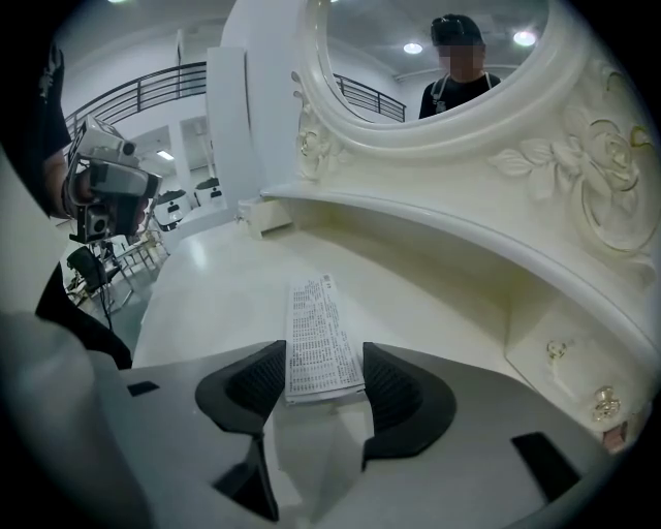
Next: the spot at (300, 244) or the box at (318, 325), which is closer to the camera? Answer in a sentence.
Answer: The nearer to the camera, of the spot at (300, 244) and the box at (318, 325), is the box at (318, 325).
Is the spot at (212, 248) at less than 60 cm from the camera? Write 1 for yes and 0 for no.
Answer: 1
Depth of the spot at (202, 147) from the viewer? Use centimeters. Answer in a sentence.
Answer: The range from the camera to the spot at (202, 147) is 229.4 cm.
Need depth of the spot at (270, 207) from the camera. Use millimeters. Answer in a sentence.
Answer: Seen from the camera, the spot at (270, 207) lies at a depth of 309 mm.
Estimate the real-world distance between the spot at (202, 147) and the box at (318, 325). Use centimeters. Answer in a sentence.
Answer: The estimated distance from the box at (318, 325) to the spot at (202, 147) is 432.3 cm.
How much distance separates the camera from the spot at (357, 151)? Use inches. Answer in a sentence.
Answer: The estimated depth of the spot at (357, 151) from the camera is 9.6 in.
